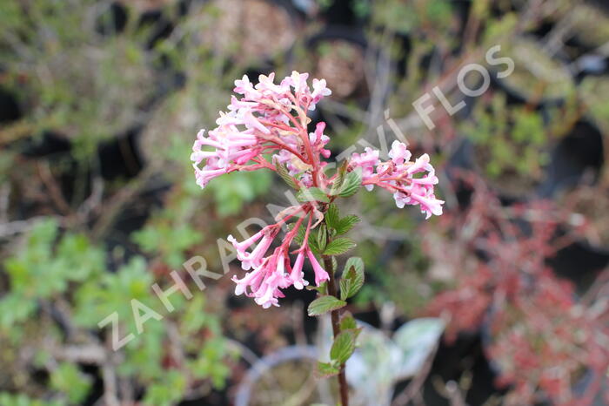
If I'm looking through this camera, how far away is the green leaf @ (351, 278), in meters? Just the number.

0.213

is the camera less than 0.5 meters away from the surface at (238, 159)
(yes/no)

Yes

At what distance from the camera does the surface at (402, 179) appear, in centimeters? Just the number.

20.2

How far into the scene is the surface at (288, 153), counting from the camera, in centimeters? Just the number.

20.1

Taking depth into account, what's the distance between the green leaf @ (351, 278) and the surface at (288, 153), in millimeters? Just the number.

42

